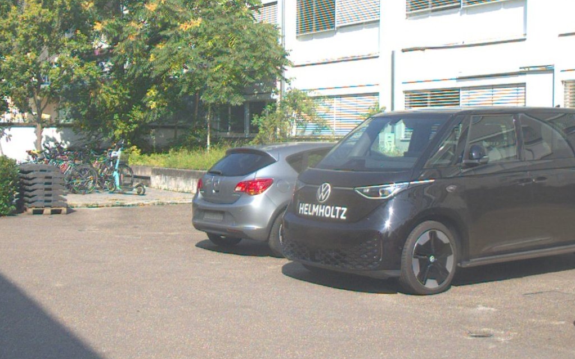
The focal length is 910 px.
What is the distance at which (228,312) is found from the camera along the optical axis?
8.21 meters

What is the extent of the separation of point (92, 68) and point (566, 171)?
17721 millimetres

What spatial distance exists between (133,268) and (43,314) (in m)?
2.99

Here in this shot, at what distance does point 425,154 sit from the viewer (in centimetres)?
966

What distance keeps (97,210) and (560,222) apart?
37.4 ft

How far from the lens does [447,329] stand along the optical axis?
8.03 meters

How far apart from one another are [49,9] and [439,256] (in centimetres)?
1949

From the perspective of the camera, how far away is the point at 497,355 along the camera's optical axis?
22.6ft

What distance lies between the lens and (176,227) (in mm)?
16089

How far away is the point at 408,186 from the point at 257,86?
72.1ft

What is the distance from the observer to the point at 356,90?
87.0 ft

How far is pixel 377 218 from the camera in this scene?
9.38 m

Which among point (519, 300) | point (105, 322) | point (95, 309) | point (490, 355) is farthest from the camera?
point (519, 300)

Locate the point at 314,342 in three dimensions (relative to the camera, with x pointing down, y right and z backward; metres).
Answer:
(1.20, 0.21, -7.07)

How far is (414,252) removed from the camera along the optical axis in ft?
30.7

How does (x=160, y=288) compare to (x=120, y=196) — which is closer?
(x=160, y=288)

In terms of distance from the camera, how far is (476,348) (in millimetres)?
7271

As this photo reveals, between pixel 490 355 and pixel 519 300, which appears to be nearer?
pixel 490 355

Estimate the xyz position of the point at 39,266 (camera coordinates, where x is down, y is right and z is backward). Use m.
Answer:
(0.99, -2.93, -10.58)

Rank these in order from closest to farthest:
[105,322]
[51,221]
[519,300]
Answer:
[105,322] < [519,300] < [51,221]

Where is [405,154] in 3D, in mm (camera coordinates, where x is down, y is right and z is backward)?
(-255, 1249, -9787)

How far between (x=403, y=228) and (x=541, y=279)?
2.24 meters

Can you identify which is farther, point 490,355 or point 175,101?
point 175,101
